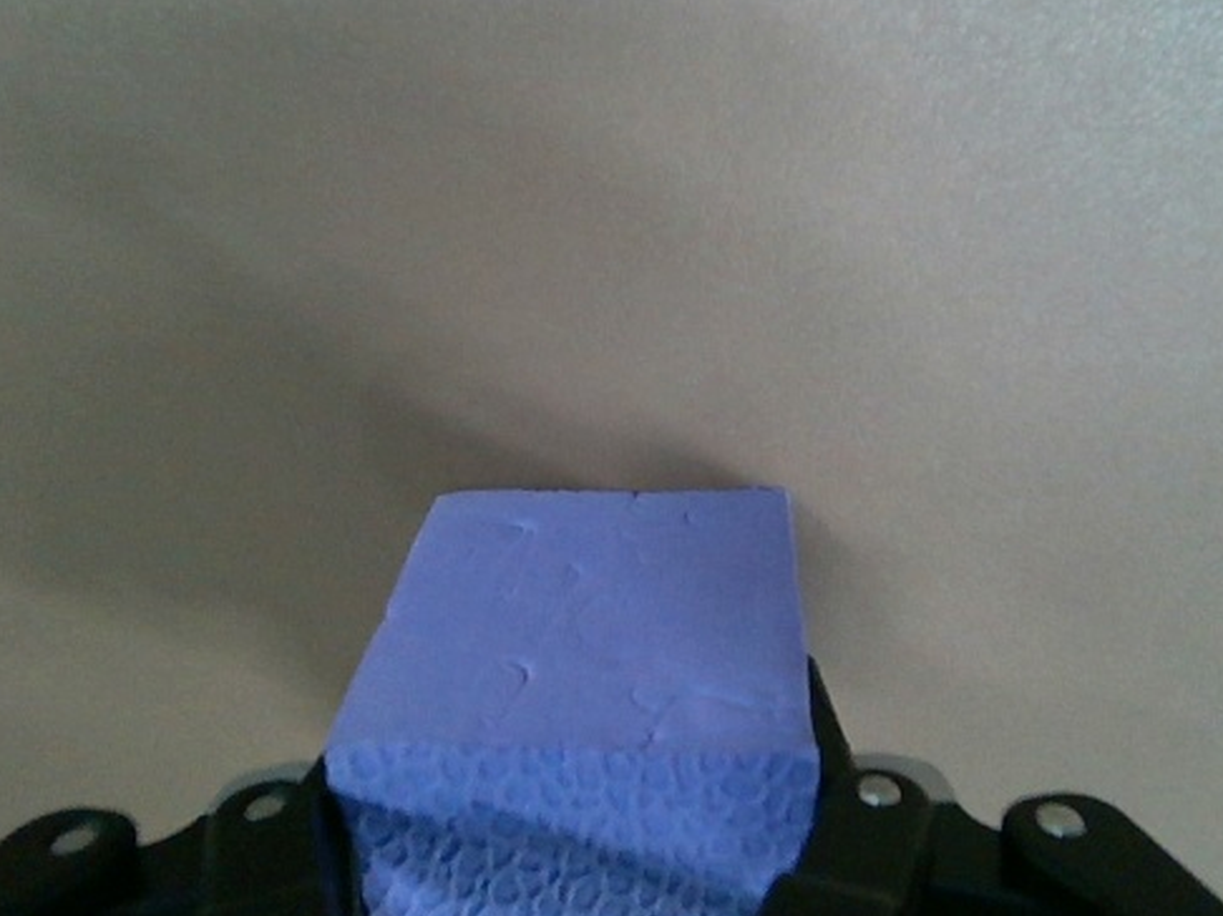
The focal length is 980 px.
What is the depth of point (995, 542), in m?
0.16
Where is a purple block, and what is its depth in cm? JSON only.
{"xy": [572, 751], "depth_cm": 10.4}
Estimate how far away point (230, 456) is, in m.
0.17
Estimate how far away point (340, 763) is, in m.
0.11
